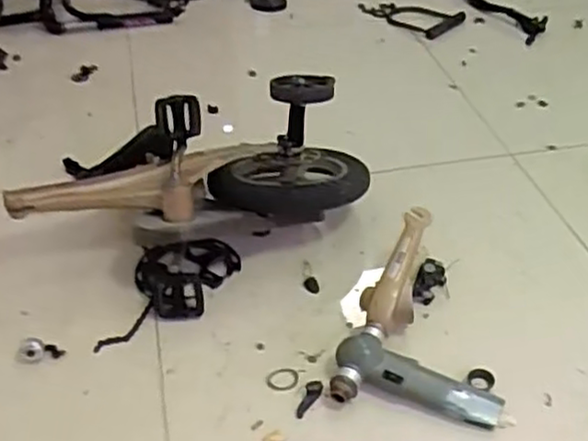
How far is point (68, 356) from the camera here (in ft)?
3.835

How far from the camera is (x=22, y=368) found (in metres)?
1.155

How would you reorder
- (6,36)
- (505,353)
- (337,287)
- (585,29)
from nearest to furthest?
(505,353), (337,287), (6,36), (585,29)

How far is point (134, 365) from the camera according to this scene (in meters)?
1.153

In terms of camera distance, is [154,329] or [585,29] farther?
[585,29]

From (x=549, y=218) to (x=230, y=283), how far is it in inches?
25.72

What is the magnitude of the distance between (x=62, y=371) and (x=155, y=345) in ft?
0.454

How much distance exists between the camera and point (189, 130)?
1.290 meters

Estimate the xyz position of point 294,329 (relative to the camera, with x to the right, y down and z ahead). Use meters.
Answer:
(0.003, 0.186, 1.236)

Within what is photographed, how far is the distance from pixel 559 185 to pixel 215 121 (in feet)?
2.661

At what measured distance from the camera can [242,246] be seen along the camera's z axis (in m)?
1.387

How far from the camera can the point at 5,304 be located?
4.076 ft

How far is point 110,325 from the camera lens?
3.930ft

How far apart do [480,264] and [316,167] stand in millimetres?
367

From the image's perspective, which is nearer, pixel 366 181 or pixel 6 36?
pixel 366 181

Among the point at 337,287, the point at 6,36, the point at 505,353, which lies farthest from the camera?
the point at 6,36

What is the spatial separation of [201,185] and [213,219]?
0.169 m

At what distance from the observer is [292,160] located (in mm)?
1361

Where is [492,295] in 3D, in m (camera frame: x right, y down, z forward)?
(0.352, 0.134, 1.234)

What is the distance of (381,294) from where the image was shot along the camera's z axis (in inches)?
44.52

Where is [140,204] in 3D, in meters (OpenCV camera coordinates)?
(-0.248, -0.024, 1.251)

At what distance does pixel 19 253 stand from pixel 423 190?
0.776 m

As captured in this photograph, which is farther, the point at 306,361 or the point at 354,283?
the point at 354,283
